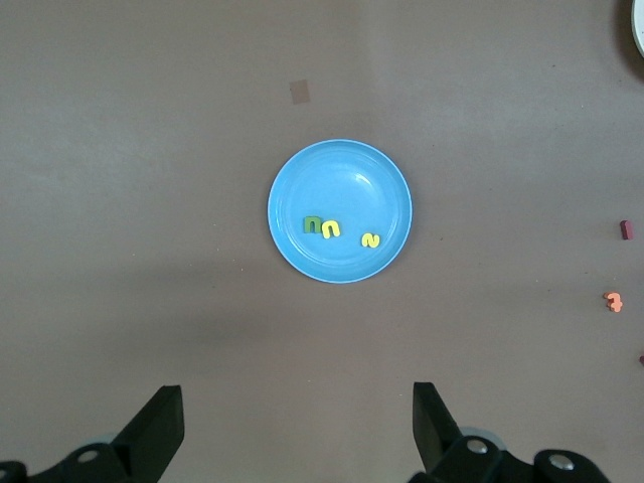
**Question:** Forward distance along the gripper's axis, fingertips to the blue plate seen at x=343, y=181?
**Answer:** 15.6 inches

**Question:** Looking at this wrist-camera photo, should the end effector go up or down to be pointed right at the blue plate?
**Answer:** up

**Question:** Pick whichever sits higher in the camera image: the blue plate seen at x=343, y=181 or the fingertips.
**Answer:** the blue plate seen at x=343, y=181

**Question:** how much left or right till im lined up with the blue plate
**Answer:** 1.4 inches right

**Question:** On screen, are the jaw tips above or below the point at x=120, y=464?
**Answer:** above

